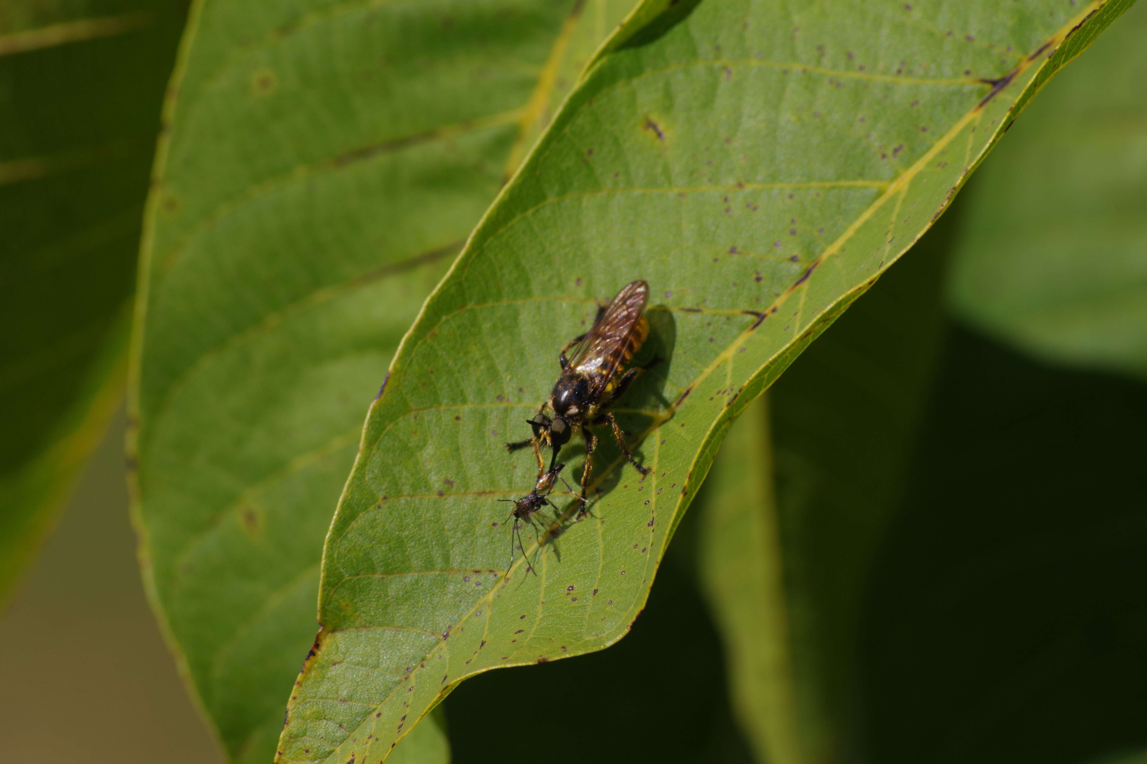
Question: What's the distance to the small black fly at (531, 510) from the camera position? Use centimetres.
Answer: 7.7 cm

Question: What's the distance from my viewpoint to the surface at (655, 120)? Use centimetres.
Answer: 7.2 cm

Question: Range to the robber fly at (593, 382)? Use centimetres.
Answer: 9.5 cm

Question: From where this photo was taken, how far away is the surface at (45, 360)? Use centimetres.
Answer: 9.8 cm

